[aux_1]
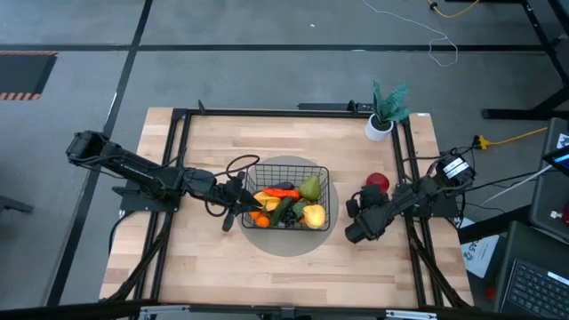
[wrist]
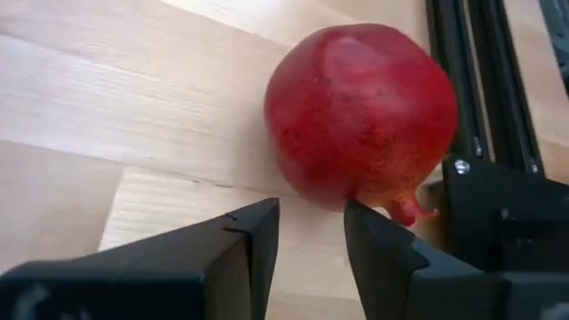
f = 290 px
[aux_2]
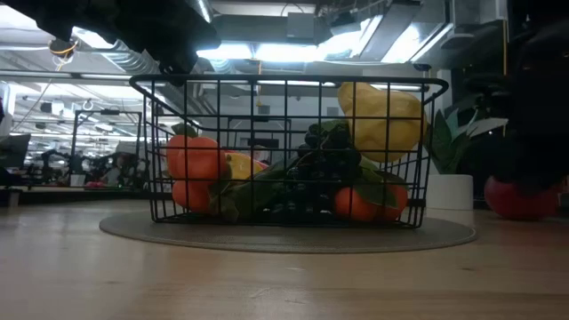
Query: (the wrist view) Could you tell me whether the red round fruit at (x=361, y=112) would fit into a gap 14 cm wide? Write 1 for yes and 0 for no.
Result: 1
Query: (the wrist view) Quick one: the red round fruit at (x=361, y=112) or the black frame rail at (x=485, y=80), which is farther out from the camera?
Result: the black frame rail
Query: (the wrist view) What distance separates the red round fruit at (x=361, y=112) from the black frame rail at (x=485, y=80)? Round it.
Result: about 22 cm
